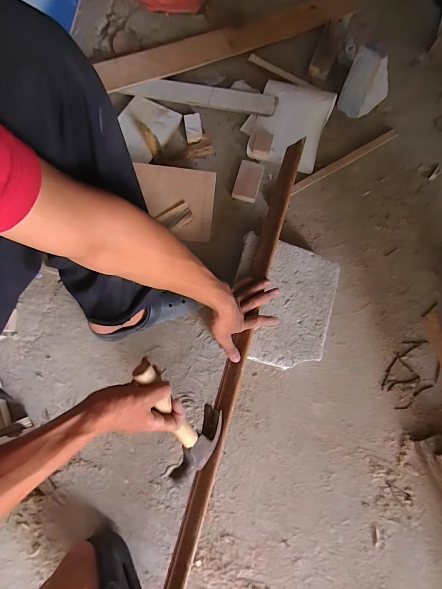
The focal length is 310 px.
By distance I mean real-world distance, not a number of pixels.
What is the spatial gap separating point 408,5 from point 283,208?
88.5 cm

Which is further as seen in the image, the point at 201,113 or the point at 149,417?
the point at 201,113

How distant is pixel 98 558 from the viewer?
492 mm

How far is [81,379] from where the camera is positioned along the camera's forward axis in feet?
2.096

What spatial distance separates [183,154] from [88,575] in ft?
2.743

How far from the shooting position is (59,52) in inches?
9.23

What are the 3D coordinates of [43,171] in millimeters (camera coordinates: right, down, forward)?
(-135, -94, 232)

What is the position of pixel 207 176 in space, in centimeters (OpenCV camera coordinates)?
(-3.0, -26.2, 67.8)

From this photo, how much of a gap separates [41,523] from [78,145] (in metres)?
0.680

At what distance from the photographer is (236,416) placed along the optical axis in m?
0.626

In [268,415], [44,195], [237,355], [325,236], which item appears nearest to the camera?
[44,195]

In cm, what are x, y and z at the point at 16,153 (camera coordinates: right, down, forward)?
(-14.3, -9.8, 21.3)

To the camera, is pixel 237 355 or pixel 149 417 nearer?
pixel 149 417

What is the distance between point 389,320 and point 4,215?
70.4cm

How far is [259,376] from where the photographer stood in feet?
2.109

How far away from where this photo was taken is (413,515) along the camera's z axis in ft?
1.919

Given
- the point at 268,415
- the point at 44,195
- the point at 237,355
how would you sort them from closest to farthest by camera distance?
1. the point at 44,195
2. the point at 237,355
3. the point at 268,415

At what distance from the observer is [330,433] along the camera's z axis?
0.622 m

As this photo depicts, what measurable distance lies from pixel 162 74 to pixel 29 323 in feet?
2.281

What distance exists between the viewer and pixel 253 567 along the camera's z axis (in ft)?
1.856

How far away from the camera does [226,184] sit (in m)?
0.731

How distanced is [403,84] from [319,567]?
1.137 meters

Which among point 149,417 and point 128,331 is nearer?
point 149,417
